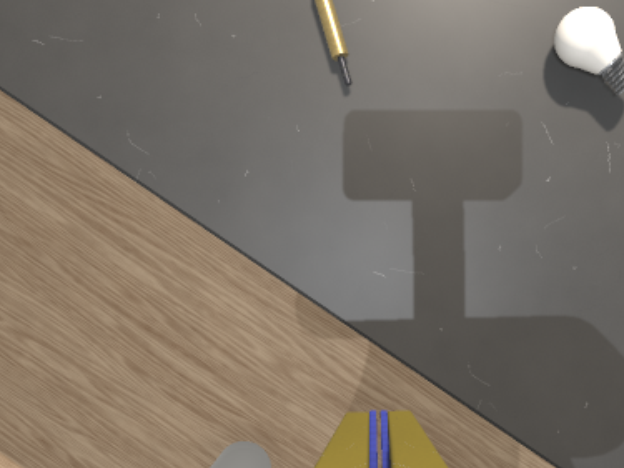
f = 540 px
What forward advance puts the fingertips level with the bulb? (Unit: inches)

About 5.1 inches

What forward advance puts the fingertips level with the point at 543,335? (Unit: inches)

About 4.8 inches

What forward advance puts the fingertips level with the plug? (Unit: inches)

About 6.0 inches

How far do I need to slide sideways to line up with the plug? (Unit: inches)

Left by 0.8 inches

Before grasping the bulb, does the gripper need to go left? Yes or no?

No

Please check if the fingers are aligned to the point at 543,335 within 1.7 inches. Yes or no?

No

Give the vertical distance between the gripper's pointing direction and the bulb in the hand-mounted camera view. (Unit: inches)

Up by 4.1 inches

